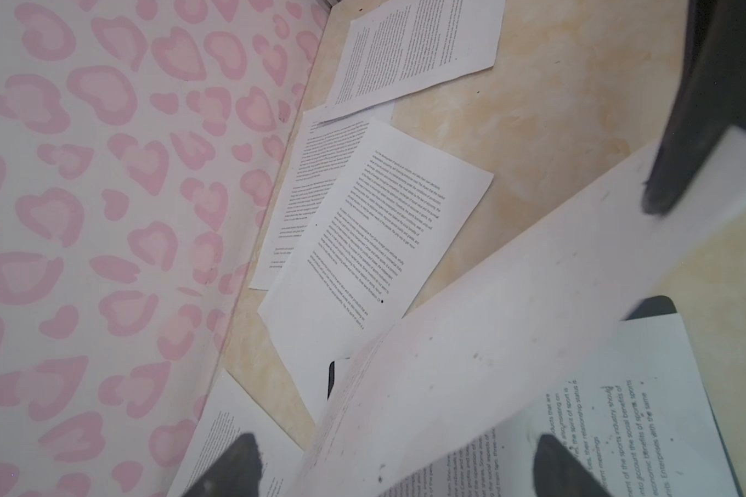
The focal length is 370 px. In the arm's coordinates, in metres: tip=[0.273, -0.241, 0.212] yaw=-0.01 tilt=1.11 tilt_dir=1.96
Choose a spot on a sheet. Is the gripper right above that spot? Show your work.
Sheet: at (404, 195)
Where the gripper would land: (581, 458)
Error right in the picture ≈ -0.130 m
Error up in the picture ≈ 0.249 m
Picture right, in the arm's axes = (cos(yaw), sin(yaw)) = (cos(-0.01), sin(-0.01)) = (1.000, -0.010)
Picture up, in the arm's axes = (-sin(yaw), cos(yaw)) = (0.010, 1.000)
Move = error right * picture right + error up * picture up = -0.130 * (1.000, -0.010) + 0.249 * (0.010, 1.000) = (-0.128, 0.250) m
New position = tip + move = (0.273, -0.241) + (-0.128, 0.250) = (0.145, 0.009) m
Length of the move = sqrt((-0.128)^2 + 0.250^2) = 0.281 m
Lined up (within 0.02 m)? 0.281 >= 0.02, so no
